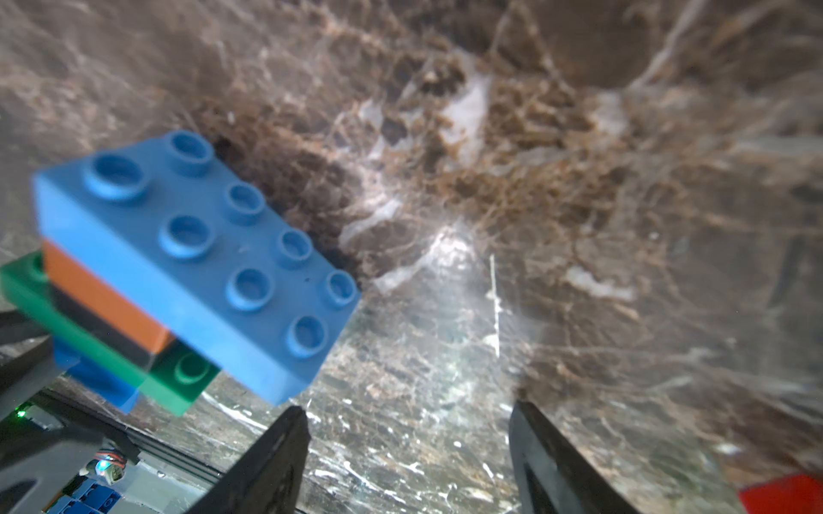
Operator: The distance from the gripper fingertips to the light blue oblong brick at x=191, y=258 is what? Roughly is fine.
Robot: 3 inches
